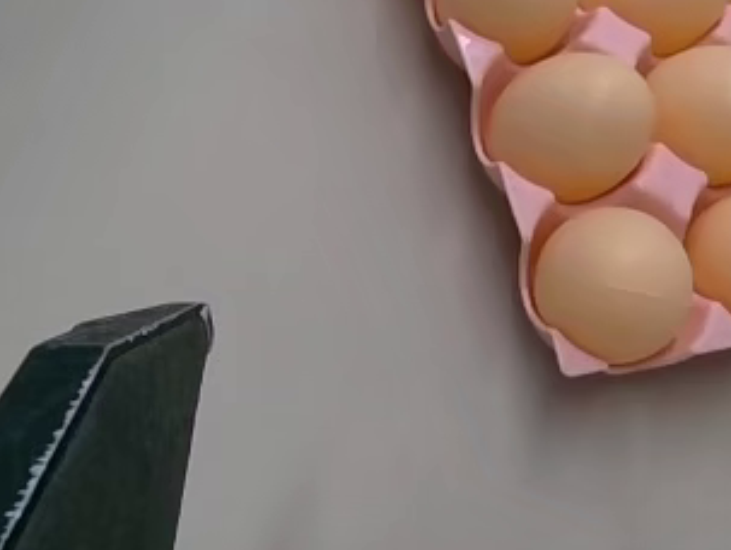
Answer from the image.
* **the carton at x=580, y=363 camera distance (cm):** 21.8
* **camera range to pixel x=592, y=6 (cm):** 27.6
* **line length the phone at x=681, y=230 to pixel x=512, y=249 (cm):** not in view
